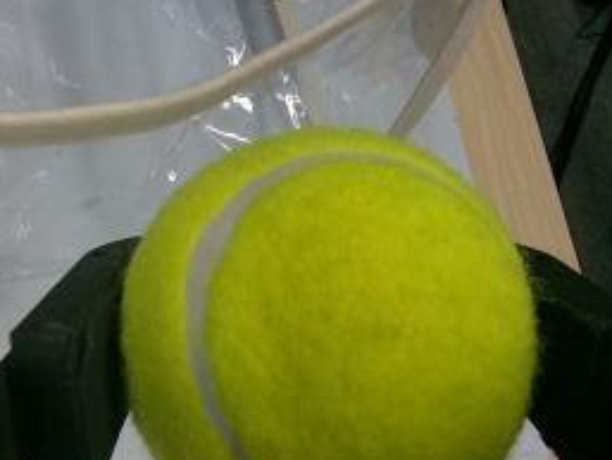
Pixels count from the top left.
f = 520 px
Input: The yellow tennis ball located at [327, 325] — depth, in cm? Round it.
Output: 6 cm
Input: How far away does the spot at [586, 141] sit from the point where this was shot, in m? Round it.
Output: 1.35 m
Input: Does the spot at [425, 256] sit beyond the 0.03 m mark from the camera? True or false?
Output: true
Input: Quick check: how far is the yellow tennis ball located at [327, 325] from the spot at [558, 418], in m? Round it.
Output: 0.04 m
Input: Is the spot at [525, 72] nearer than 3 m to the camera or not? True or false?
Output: true
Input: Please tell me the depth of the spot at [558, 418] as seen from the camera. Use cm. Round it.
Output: 8 cm
